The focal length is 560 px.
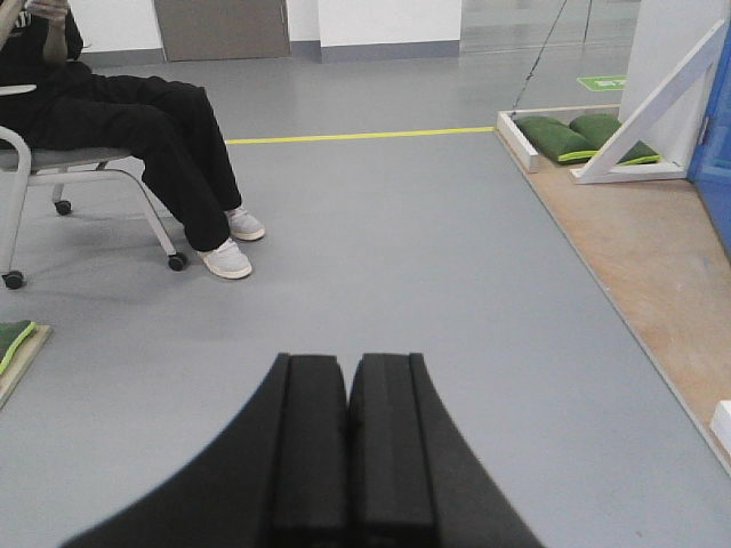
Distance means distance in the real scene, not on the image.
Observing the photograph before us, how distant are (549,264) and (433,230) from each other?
0.407 m

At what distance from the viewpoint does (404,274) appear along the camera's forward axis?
1.732 meters

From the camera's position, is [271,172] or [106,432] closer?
[106,432]

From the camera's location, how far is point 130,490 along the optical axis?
3.696 ft

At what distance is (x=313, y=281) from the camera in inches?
67.96

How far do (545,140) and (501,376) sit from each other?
1.361 m

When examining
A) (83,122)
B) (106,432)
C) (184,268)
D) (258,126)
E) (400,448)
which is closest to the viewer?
(400,448)

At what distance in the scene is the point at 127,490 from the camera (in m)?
1.127

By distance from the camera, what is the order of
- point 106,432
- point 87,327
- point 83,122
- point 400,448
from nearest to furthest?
point 400,448 → point 106,432 → point 83,122 → point 87,327

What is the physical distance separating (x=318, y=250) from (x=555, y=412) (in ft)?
2.996

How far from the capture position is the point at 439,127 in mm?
2812

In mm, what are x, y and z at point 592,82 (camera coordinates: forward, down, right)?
(3308, -965, 1398)

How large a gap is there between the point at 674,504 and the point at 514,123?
5.937 ft

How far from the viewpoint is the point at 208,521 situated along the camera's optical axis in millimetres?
80

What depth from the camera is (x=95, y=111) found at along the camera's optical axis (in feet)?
4.842

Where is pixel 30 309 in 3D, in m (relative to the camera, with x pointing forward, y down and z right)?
(1.663, 0.178, -0.934)

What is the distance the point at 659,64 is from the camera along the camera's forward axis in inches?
88.94

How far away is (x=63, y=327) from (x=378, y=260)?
3.060 ft

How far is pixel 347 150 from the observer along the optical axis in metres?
2.619

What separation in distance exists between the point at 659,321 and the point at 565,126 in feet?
4.056

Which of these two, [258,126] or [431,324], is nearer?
[431,324]

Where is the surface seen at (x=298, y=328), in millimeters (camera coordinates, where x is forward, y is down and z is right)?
(1536, 216, -143)

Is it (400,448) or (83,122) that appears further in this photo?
(83,122)
